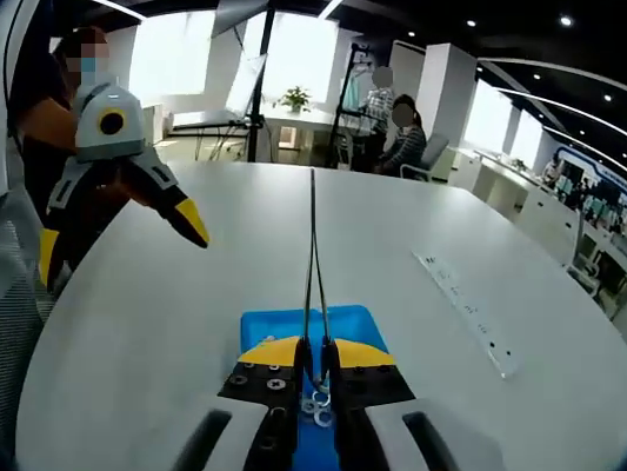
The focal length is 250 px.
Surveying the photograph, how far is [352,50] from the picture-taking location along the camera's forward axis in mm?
1510

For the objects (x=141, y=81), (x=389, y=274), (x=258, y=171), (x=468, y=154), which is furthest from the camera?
(x=141, y=81)

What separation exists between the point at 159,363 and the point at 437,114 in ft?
14.076

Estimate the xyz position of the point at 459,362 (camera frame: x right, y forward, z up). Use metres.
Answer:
(0.171, 0.230, -0.152)

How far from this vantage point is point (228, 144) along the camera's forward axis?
12.066ft

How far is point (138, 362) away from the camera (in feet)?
0.566

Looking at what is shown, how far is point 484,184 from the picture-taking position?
2431 millimetres

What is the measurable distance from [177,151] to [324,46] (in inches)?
115.76

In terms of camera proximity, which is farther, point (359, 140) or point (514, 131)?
point (514, 131)

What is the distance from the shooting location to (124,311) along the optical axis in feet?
0.704

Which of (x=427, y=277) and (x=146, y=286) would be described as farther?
(x=427, y=277)

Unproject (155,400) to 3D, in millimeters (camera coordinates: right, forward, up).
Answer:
(-137, 147, -144)

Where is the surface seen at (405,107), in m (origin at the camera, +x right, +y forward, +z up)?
(0.749, 1.744, 1.043)

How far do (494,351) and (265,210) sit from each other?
458 mm

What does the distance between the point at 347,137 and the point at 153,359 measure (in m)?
2.260

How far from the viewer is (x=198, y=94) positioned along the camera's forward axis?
3495 mm

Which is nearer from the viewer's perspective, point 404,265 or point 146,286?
point 146,286

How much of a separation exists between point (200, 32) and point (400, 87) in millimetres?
3706

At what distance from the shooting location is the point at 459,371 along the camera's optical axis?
0.217m

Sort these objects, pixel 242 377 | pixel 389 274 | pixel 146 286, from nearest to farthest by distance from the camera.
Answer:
pixel 242 377 → pixel 146 286 → pixel 389 274

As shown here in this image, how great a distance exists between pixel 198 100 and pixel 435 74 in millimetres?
4088

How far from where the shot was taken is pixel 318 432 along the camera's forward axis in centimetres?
15.7

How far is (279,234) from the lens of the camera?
408 millimetres
